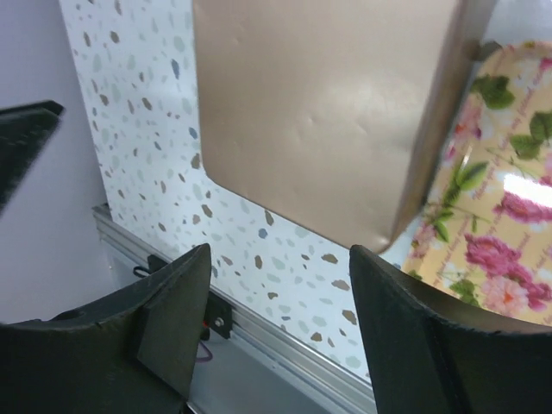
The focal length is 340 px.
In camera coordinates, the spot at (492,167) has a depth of 22.2 cm.
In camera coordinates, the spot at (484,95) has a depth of 20.6 cm.
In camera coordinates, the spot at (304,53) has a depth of 20.0 cm.
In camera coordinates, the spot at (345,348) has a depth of 38.2 cm.
